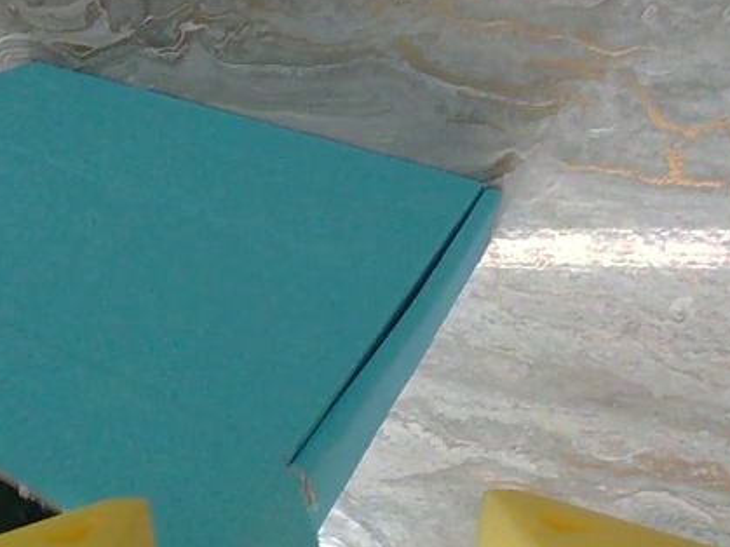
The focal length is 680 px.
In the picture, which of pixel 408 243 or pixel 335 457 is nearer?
pixel 335 457

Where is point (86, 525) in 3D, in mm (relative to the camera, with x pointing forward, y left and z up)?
(80, 34, -31)

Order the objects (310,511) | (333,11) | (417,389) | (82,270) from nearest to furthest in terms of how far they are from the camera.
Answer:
1. (310,511)
2. (82,270)
3. (333,11)
4. (417,389)

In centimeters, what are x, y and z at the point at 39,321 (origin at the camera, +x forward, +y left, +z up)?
(14.8, 7.4, -1.1)

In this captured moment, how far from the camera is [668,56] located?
18.2 centimetres

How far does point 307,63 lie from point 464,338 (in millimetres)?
112

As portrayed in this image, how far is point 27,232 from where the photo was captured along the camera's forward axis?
6.86 inches

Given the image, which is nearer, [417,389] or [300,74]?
[300,74]

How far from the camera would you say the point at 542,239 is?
22.1cm

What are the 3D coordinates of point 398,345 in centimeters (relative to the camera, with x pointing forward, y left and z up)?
(15.7, -0.7, -1.7)

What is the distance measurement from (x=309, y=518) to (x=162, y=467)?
1.10 inches

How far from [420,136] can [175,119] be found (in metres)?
0.087

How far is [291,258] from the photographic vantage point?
17.5 cm

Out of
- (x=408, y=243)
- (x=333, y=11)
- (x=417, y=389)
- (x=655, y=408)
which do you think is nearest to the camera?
(x=408, y=243)

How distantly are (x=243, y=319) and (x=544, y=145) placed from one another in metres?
0.108

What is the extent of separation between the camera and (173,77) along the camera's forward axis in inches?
9.80

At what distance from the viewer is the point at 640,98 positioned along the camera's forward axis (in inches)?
7.46

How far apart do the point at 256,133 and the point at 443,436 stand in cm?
14.1

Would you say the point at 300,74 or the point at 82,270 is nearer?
the point at 82,270

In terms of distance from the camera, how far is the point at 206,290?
16.2 centimetres

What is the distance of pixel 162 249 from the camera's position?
6.81 inches

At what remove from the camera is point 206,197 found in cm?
19.5

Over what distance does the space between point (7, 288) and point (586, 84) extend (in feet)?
0.529
